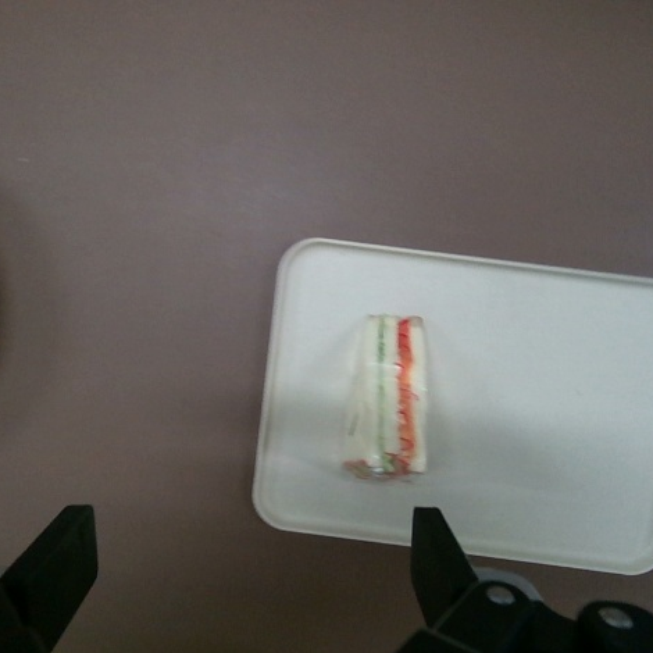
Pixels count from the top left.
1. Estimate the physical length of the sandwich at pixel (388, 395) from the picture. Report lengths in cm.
13.5 cm or so.
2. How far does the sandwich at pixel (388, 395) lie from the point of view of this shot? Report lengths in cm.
Close to 44.7 cm.
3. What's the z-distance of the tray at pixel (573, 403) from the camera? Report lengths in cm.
Roughly 47.4 cm.
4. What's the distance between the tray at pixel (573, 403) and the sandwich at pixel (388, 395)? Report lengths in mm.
Around 171 mm.
